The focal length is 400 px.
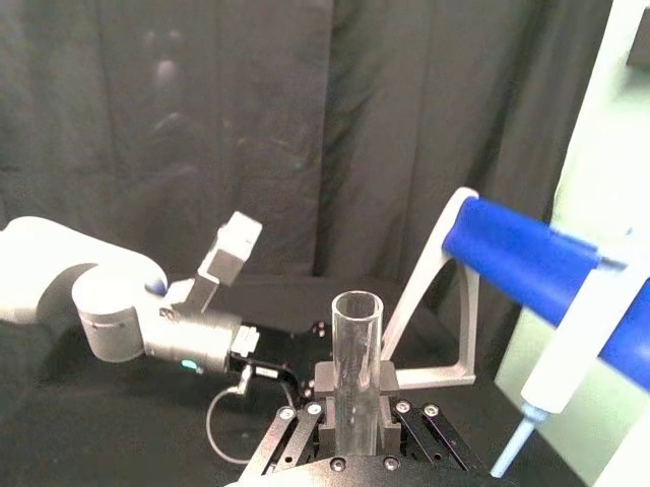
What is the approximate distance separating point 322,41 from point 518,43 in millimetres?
364

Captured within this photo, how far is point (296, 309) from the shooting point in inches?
28.15

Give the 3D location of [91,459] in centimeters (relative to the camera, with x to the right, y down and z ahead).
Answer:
(-22.6, 20.9, 38.5)

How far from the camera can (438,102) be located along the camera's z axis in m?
0.758

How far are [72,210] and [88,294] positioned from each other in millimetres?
474

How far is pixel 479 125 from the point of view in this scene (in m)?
0.781

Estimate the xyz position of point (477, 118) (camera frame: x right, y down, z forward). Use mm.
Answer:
(299, -247, 776)

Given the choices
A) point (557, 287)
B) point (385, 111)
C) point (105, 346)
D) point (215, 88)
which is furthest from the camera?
point (385, 111)

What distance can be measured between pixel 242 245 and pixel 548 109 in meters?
0.733

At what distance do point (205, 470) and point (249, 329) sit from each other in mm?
145

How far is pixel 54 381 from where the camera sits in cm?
47.0

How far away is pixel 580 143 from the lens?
793 mm

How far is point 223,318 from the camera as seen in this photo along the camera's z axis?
0.388 meters

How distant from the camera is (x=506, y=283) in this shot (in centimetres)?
37.4

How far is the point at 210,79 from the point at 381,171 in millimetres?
357

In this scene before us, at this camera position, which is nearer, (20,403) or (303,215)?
(20,403)

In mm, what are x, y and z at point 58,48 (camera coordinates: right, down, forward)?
(-432, -320, 644)

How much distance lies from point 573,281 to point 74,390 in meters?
0.529

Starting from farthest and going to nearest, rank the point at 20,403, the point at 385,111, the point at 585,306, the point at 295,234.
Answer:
the point at 295,234, the point at 385,111, the point at 20,403, the point at 585,306

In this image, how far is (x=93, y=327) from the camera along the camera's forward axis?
36.2 centimetres

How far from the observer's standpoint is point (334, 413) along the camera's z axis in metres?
0.158

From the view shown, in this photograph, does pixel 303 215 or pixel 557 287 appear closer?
pixel 557 287
